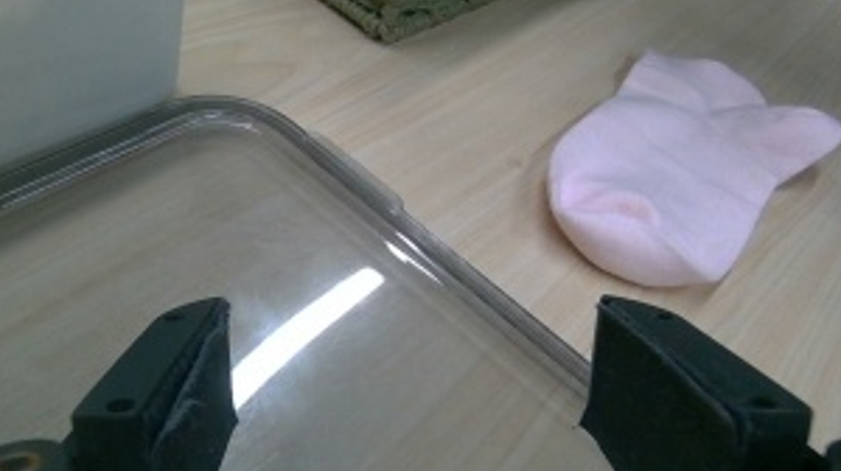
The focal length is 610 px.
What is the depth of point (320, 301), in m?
0.174
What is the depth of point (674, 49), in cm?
32.1
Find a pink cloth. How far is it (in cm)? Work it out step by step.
Position in the image: (674, 161)
Endpoints: (612, 102), (753, 225)
Apparent size = √((753 − 612)² + (225 − 102)²) = 187 px
Physical size ≈ 7.7 cm
Depth = focal length × physical size / apparent size = 610 × 7.7 / 187 = 25.1 cm
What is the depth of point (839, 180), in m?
0.284
